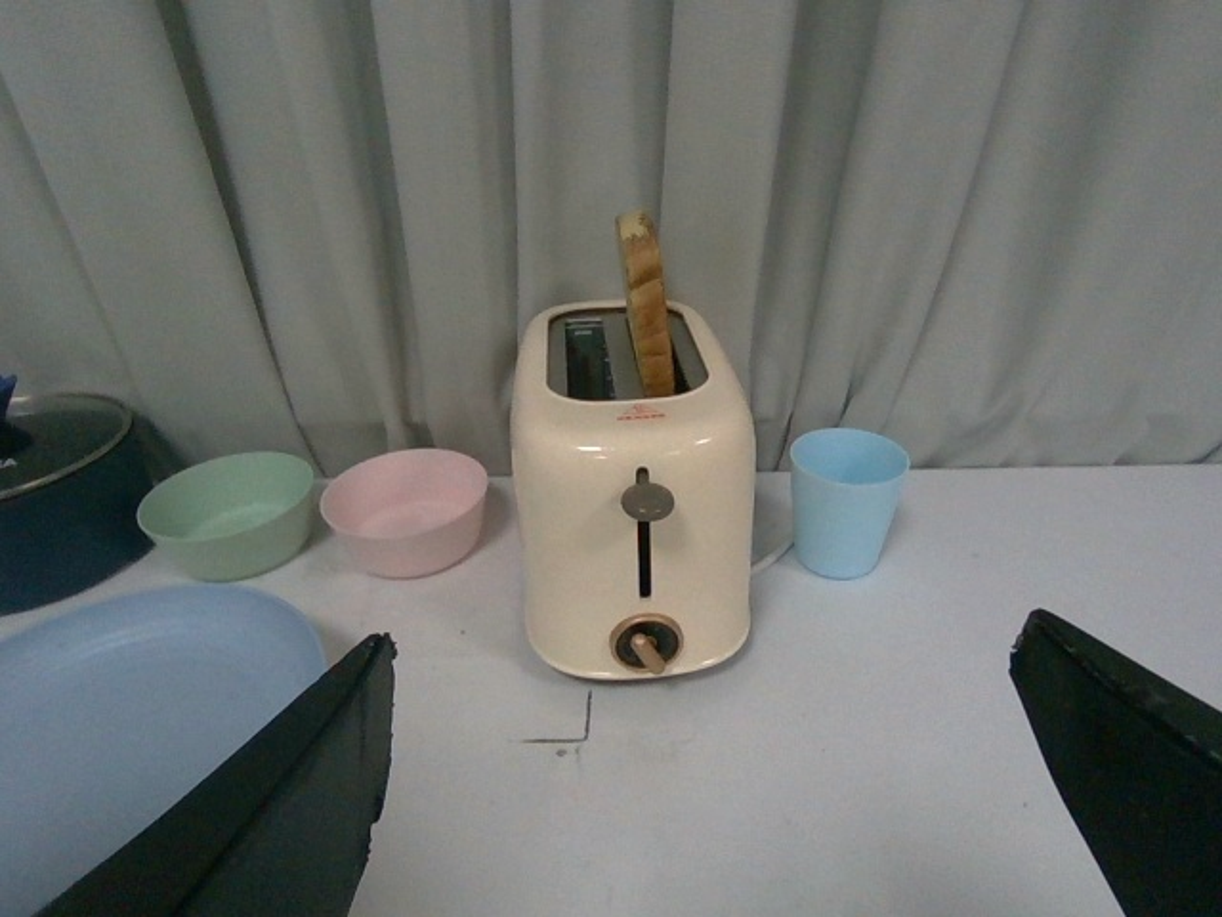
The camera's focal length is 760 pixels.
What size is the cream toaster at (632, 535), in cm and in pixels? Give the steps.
Real size ≈ 19.1 cm
Opposite edges: (632, 350), (632, 679)
Size in the image = 679 − 350 = 329 px
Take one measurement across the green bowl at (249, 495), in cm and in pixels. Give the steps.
Real size ≈ 11.8 cm
Opposite edges: (138, 516), (312, 516)
Size in the image = 312 − 138 = 174 px
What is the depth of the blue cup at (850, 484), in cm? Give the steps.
Real size ≈ 10.3 cm
Opposite edges: (850, 428), (850, 577)
Size in the image = 577 − 428 = 149 px
Depth = focal length × real size / size in the image = 760 × 10.3 / 149 = 52.5 cm
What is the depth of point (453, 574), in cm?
52.8
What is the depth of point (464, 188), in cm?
48.6
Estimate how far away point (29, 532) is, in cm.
48.5
